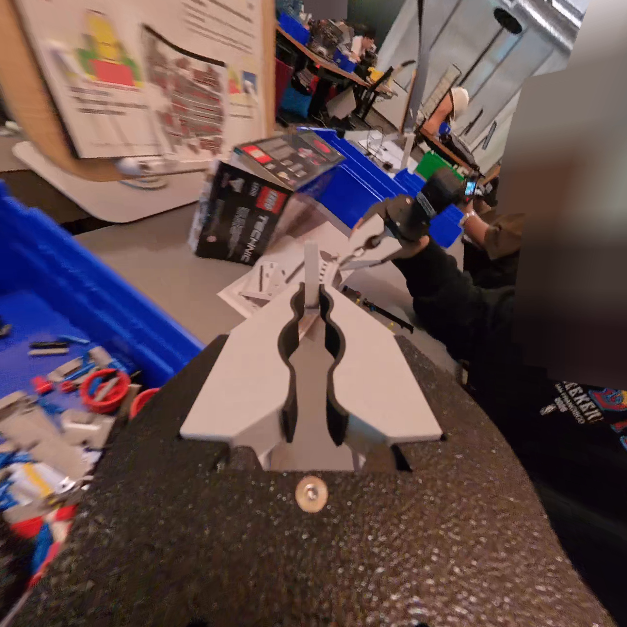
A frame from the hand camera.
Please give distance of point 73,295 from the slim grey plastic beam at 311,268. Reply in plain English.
I'd say 0.216 m.
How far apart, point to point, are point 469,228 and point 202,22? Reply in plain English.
1.176 m or so.
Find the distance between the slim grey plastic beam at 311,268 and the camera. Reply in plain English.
I'd estimate 0.143 m.
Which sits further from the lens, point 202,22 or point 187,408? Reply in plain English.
point 202,22
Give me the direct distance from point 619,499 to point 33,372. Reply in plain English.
Around 0.495 m.
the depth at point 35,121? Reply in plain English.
Depth: 0.208 m.
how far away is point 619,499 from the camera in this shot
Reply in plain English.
It's roughly 0.216 m from the lens.
